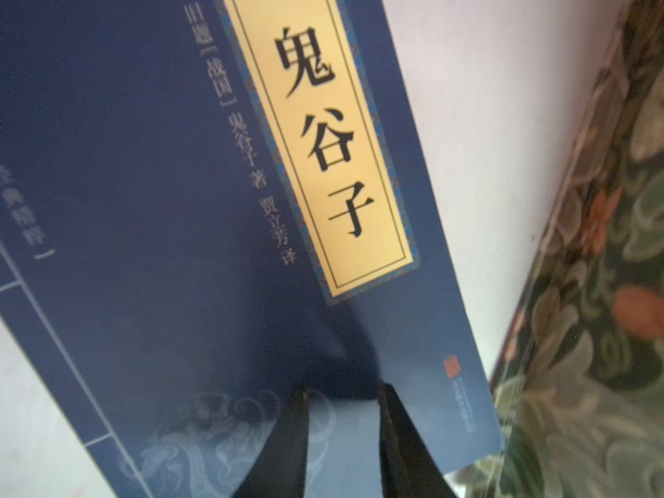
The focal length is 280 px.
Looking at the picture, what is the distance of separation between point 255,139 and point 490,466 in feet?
0.509

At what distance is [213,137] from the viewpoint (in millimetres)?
83

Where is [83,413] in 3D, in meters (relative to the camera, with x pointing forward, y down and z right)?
(0.095, 0.051, -0.082)

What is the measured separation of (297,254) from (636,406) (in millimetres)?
108

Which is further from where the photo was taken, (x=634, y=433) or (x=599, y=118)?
(x=599, y=118)

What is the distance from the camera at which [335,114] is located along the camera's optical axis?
8.6cm

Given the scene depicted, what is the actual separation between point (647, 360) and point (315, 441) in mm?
108

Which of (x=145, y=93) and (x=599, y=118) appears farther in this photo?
(x=599, y=118)

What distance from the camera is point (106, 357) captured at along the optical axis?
3.69 inches

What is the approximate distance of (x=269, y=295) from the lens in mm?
97

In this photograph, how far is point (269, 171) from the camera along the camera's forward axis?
8.7 cm

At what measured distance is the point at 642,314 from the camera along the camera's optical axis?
7.5 centimetres

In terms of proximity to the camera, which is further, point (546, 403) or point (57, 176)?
point (546, 403)

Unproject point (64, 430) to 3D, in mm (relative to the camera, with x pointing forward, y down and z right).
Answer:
(96, 56, -88)

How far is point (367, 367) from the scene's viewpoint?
10.7 cm

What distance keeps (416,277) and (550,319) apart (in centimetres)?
5.8

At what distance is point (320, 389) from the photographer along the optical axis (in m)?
0.106
